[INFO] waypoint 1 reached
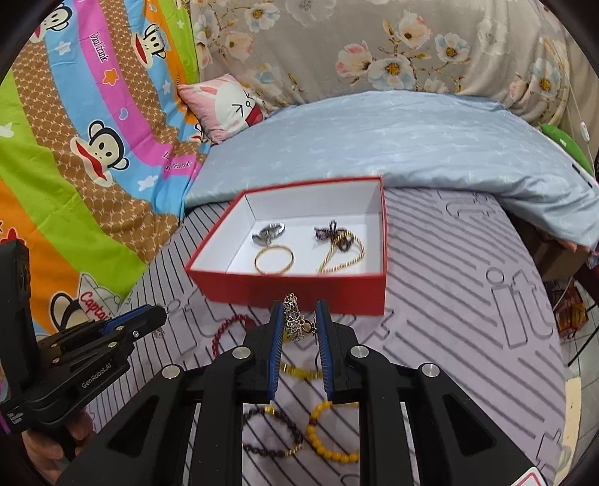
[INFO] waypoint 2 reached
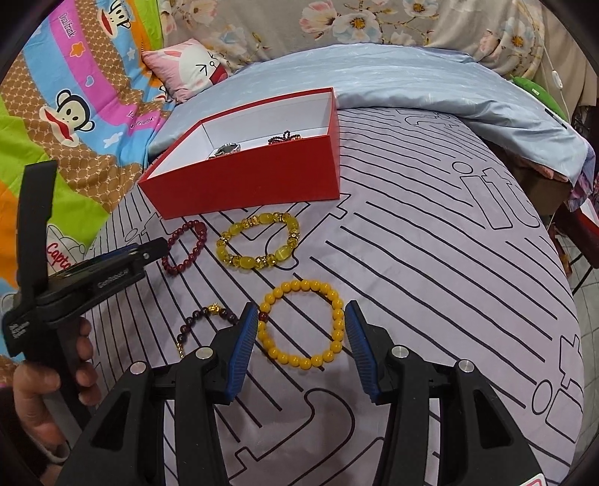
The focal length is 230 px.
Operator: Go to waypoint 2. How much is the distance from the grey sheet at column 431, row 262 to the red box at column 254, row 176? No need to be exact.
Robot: 16 centimeters
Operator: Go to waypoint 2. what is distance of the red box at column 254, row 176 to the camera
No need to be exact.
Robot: 20 centimeters
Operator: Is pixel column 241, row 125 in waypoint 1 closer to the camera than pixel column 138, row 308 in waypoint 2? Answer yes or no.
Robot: no
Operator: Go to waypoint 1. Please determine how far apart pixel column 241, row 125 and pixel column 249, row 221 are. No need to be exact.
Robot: 74 centimeters
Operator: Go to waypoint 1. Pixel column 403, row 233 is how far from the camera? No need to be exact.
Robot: 30 centimeters
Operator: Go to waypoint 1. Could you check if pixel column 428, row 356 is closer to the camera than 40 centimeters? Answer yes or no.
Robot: yes
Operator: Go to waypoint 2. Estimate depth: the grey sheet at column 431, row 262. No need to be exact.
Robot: 15 centimeters
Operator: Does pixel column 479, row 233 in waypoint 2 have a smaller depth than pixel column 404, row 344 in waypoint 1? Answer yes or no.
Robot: yes
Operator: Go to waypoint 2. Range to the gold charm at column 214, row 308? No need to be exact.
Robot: 17 centimeters
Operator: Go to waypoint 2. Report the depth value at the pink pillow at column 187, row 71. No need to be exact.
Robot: 67 centimeters
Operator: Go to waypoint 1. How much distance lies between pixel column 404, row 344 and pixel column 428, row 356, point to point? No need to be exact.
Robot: 3 centimeters
